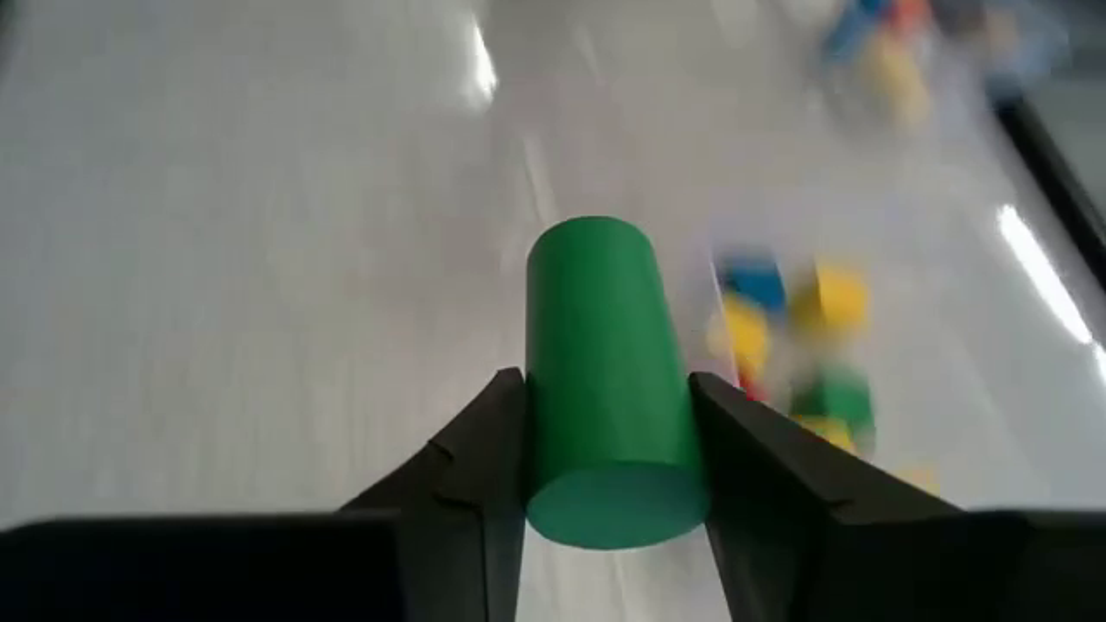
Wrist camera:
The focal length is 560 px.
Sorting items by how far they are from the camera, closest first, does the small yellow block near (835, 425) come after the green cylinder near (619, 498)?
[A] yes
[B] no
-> [A] yes
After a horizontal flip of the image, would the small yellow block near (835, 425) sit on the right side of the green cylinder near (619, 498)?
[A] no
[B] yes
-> [A] no
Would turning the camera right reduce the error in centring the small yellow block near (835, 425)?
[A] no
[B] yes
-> [B] yes
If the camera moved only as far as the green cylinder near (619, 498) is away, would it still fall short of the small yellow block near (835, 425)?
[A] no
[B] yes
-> [B] yes
